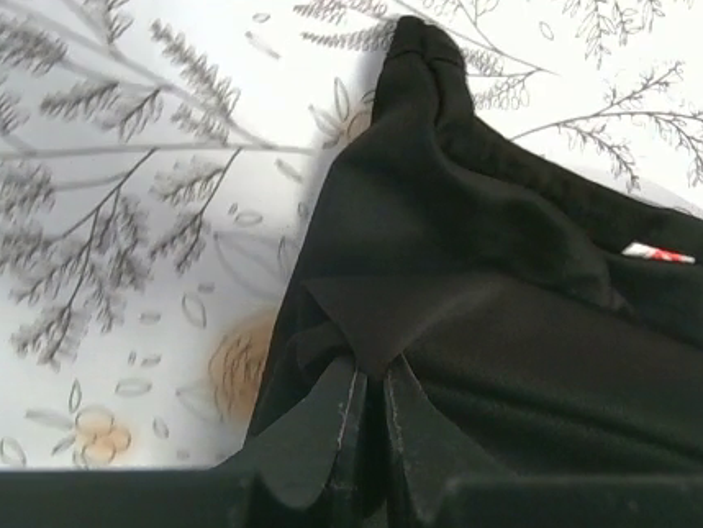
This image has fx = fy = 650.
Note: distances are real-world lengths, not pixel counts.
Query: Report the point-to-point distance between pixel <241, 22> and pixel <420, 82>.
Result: 45 millimetres
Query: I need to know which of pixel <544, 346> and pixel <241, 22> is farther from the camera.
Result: pixel <544, 346>
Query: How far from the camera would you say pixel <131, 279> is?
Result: 166 millimetres
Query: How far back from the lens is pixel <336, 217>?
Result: 163 millimetres
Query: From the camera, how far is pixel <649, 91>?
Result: 181 millimetres
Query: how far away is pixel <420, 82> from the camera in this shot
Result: 159 millimetres
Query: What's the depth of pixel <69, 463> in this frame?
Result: 178 millimetres
